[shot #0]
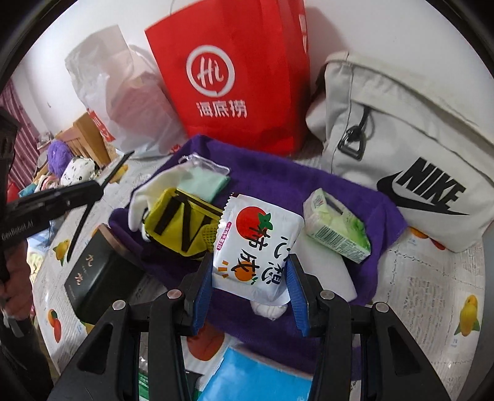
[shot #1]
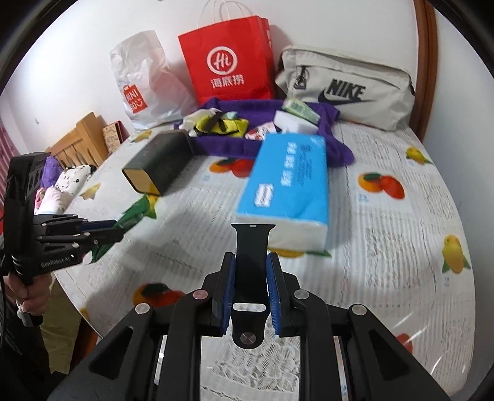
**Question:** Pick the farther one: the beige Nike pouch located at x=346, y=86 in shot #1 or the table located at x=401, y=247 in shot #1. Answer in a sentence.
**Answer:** Of the beige Nike pouch located at x=346, y=86 in shot #1 and the table located at x=401, y=247 in shot #1, the one farther from the camera is the beige Nike pouch.

